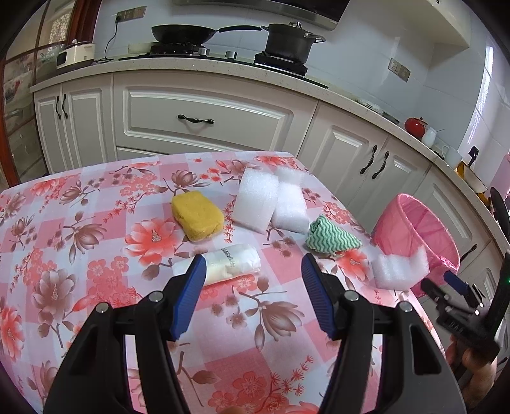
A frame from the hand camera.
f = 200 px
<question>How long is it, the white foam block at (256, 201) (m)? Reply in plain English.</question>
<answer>0.082m or so.</answer>
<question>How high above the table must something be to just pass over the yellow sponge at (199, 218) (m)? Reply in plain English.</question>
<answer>Its top is 0.032m up.</answer>
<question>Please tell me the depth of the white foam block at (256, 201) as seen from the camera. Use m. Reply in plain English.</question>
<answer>Around 0.247m.</answer>
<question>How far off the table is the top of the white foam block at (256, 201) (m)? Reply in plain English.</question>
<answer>It reaches 0.062m.</answer>
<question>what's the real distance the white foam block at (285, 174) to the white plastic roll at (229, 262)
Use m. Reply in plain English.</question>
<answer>They're about 0.178m apart.</answer>
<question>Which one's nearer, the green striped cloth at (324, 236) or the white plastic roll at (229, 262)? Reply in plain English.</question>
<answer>The white plastic roll is closer to the camera.</answer>
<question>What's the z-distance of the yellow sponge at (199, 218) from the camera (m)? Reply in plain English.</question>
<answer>0.229m from the camera.</answer>
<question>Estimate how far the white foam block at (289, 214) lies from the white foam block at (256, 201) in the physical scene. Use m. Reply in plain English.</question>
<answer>That's roughly 0.063m.</answer>
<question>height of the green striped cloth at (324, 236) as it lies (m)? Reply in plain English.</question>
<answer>I'd say 0.048m.</answer>
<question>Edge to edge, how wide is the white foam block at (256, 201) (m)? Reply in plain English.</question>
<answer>It measures about 0.051m.</answer>
